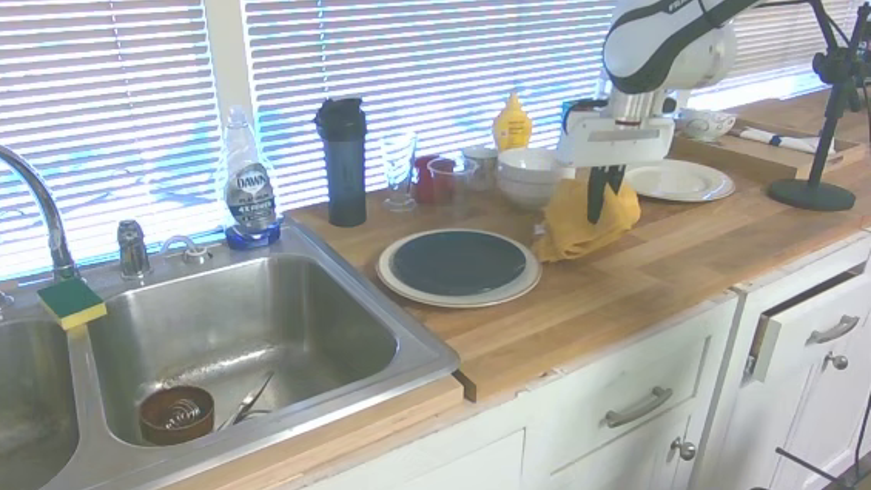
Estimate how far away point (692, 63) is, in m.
0.744
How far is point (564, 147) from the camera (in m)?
0.886
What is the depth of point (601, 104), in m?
0.885
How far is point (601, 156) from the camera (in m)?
0.908
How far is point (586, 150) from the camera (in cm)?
89.2
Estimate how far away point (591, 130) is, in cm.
88.3
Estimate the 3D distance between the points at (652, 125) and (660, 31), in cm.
24.4
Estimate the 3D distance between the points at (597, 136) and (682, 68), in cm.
16.9
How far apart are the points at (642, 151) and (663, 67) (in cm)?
23.7
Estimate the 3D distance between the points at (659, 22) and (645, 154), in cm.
27.9
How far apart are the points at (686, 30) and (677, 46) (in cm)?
2.1
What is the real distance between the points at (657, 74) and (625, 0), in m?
0.169
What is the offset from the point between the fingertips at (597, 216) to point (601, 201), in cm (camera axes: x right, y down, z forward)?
-0.2, -2.3, -2.5
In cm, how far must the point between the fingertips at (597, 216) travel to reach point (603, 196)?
4.1
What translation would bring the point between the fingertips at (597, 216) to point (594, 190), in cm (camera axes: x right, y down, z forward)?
-1.4, -4.0, -2.5
